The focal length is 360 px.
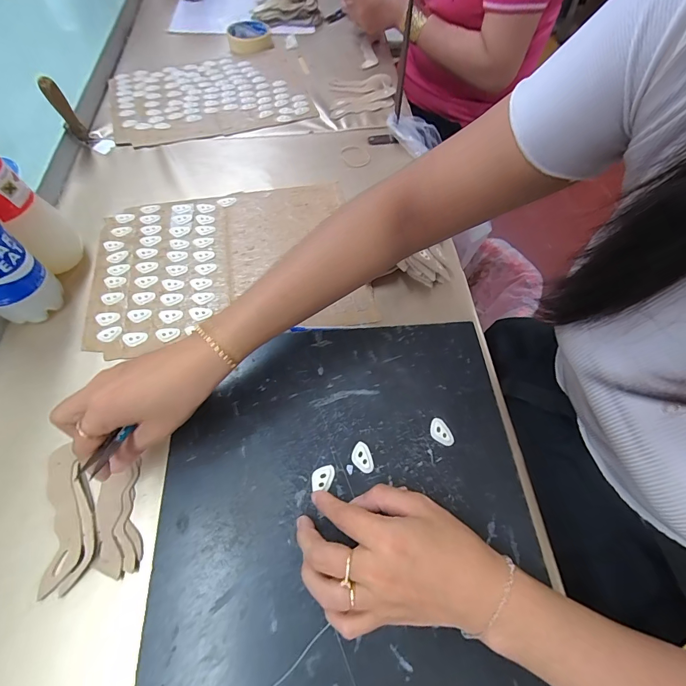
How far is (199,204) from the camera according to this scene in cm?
49.7

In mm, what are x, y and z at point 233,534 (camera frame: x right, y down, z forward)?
(-87, 153, 289)

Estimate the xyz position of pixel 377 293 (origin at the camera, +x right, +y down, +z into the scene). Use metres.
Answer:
(0.040, -0.058, 0.428)

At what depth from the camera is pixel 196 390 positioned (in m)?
0.275

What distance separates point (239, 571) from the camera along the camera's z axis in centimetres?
27.6

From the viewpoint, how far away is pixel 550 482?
0.344 meters

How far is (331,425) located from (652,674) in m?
0.257

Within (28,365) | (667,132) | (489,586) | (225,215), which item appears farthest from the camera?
(225,215)

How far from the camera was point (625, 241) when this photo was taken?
200 mm

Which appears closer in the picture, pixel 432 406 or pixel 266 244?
pixel 432 406

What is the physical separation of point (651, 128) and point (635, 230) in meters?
0.055

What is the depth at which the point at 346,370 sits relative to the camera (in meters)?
0.360

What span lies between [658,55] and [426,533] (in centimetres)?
29.2

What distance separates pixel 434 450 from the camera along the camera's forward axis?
32.4 centimetres

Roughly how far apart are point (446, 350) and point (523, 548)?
7.12 inches

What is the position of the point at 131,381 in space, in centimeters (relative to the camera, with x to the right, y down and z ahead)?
(-15.2, 2.7, 26.0)

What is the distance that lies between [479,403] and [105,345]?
39.4 centimetres

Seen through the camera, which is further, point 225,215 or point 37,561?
point 225,215

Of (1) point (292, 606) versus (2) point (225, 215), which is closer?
(1) point (292, 606)

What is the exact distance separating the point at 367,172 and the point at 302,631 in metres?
0.542

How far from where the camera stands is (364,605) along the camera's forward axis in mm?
240

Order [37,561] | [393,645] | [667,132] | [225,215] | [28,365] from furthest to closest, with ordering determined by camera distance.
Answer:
1. [225,215]
2. [28,365]
3. [37,561]
4. [393,645]
5. [667,132]

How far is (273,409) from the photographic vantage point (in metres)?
0.338
